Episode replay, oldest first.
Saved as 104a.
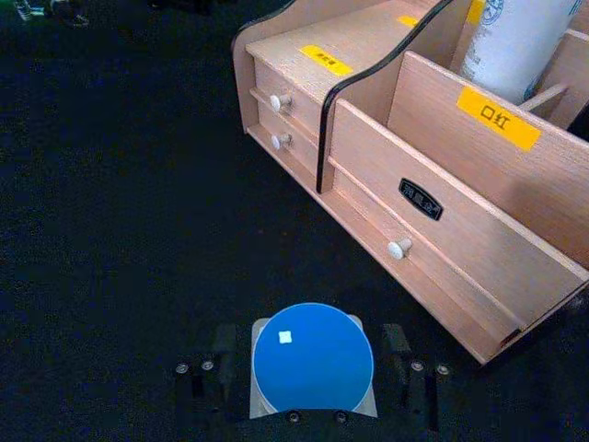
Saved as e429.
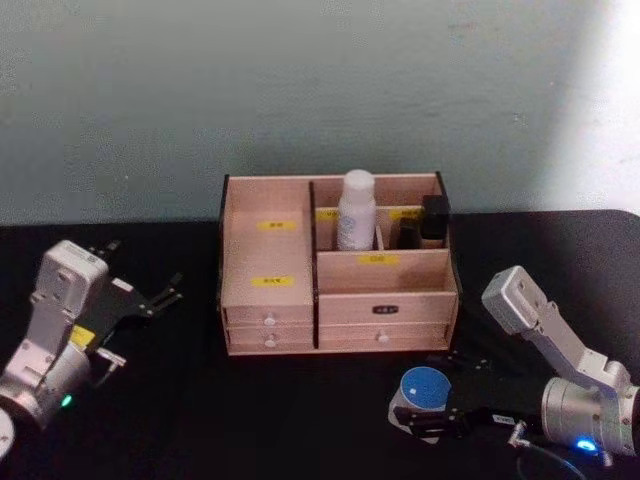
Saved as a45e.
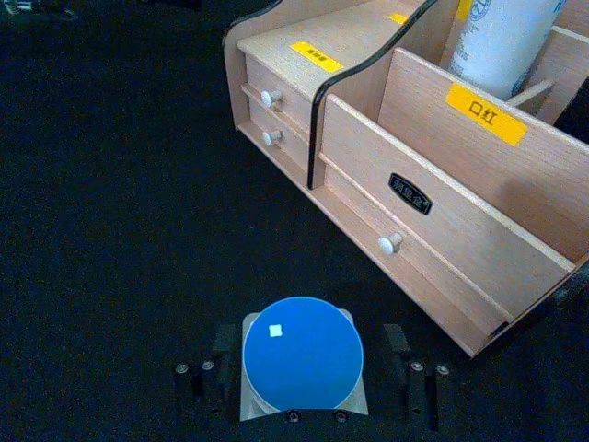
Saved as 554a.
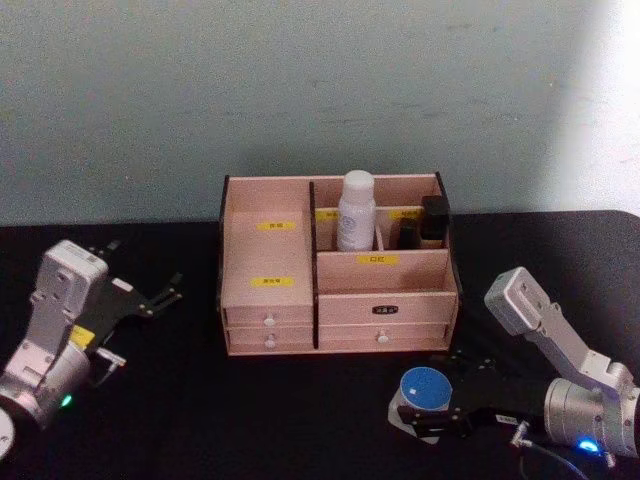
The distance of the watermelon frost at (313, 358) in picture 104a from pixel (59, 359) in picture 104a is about 16 cm.
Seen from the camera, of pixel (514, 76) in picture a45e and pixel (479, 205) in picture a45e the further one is pixel (514, 76) in picture a45e.
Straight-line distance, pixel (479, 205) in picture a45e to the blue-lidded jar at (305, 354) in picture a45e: 11 cm.
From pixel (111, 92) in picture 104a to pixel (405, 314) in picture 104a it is 37 cm.
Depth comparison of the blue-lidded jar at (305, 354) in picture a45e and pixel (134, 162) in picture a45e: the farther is pixel (134, 162) in picture a45e.
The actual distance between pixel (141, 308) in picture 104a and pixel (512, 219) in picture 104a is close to 22 cm.
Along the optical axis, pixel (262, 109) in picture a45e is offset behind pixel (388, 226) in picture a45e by 6 cm.
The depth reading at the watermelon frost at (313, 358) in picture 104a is 16 cm.
